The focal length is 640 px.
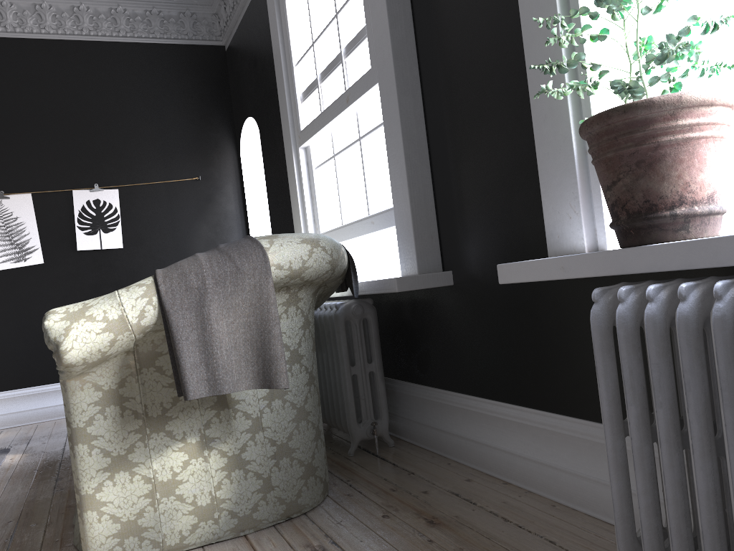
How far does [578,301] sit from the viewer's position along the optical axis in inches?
87.4

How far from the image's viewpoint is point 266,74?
5.37m

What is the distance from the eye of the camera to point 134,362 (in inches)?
88.6

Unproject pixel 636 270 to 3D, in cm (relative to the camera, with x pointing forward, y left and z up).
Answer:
(159, -67, 4)

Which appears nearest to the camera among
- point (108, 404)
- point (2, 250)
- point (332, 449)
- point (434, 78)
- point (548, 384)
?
point (108, 404)

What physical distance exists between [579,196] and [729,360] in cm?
80

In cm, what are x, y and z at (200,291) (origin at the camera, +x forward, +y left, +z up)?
(216, 57, -1)

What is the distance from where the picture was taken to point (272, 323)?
2258 millimetres

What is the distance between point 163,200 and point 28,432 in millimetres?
2438

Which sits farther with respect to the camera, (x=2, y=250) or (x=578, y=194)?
(x=2, y=250)

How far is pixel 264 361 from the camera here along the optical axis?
2257mm

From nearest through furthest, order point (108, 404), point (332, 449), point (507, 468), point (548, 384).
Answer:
point (108, 404) → point (548, 384) → point (507, 468) → point (332, 449)

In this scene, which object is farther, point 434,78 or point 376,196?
point 376,196

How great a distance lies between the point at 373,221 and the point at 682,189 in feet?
7.20

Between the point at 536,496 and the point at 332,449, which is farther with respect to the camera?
the point at 332,449

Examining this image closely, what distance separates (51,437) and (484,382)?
3746 mm

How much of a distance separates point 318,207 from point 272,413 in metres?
2.19

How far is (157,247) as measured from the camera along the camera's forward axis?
625 cm

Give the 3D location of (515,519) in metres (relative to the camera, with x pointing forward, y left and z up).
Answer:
(2.27, -0.53, -0.83)

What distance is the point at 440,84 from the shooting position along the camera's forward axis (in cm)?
288

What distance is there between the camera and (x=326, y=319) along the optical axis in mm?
3520

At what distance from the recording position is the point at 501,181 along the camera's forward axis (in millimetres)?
2548

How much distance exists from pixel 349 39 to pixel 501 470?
2.41 meters
